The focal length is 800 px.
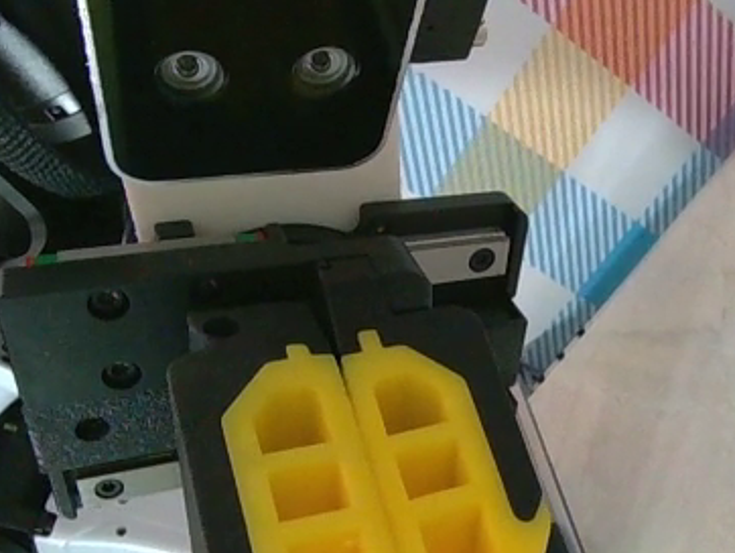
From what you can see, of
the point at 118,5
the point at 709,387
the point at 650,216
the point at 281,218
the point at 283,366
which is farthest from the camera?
the point at 650,216

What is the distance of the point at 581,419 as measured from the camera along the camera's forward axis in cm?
62.0

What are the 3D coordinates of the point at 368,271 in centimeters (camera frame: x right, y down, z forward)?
(0.0, -0.1, 14.2)

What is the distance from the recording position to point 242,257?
14.4 cm

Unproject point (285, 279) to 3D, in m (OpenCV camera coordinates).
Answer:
(-0.014, 0.001, 0.144)

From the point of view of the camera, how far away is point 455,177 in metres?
0.694

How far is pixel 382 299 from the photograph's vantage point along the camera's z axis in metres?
0.137

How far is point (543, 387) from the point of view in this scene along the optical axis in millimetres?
694

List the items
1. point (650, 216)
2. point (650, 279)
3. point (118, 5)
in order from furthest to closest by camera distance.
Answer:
point (650, 216) → point (650, 279) → point (118, 5)

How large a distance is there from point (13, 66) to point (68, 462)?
93 millimetres

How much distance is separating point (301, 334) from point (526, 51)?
1.864 feet

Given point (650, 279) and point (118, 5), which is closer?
point (118, 5)

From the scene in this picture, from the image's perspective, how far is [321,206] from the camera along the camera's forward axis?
6.25 inches

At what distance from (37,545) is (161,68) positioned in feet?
1.297

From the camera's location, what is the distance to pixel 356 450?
11.7 centimetres

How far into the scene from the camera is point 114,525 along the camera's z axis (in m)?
0.437

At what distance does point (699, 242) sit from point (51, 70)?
52.4cm

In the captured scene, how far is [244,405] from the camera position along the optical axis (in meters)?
0.120

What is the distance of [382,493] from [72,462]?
2.82 inches

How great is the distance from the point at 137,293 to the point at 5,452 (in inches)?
14.15

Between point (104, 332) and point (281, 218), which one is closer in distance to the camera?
point (104, 332)

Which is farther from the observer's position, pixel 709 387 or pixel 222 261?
pixel 709 387

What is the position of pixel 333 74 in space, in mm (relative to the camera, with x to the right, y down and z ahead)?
(-5, -29, 121)
